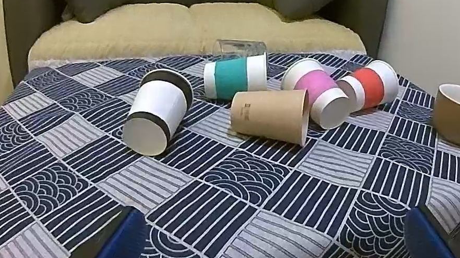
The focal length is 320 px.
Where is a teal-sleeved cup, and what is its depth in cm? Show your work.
Position in the image: (235, 77)
Edge pixels: (204, 84), (266, 73)
Apparent span = sqrt((266 - 204)^2 + (84 - 73)^2) = 63 px
Physical span: about 9.2 cm
Distance from the camera = focal length * physical span / apparent span = 320 * 9.2 / 63 = 46.7 cm
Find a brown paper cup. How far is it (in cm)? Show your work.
Position in the image: (271, 116)
Edge pixels: (269, 90), (269, 139)
Apparent span = 139 - 90 = 49 px
Physical span: about 5.8 cm
Distance from the camera = focal length * physical span / apparent span = 320 * 5.8 / 49 = 37.9 cm
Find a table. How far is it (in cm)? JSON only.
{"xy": [223, 230], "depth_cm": 26.3}
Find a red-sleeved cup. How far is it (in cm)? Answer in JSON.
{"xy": [373, 86], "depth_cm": 47.6}
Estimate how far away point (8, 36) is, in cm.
71.7
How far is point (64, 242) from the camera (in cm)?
21.6
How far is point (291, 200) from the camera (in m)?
0.31
